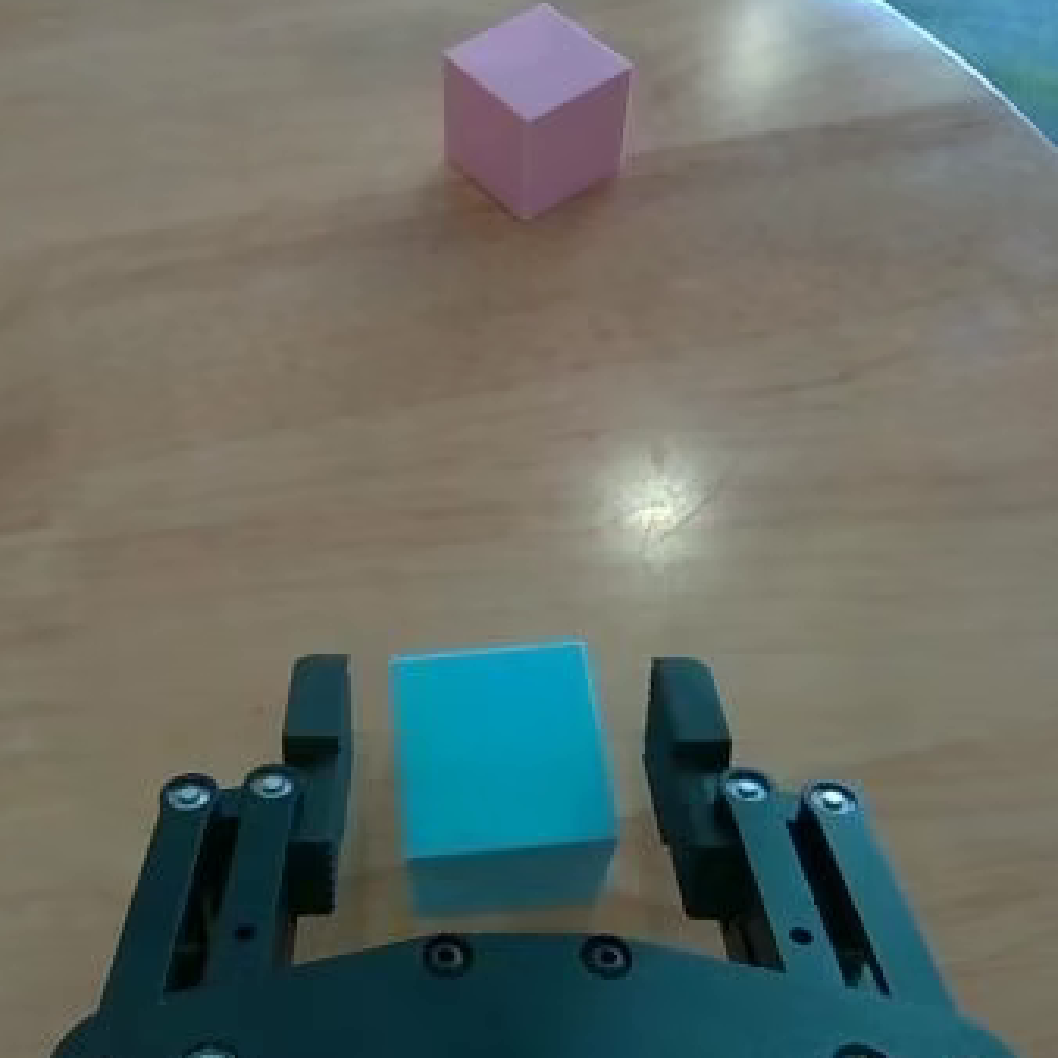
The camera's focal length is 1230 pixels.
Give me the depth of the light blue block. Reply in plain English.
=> Approximately 172 millimeters.
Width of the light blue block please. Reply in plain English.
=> 29 millimeters, roughly.
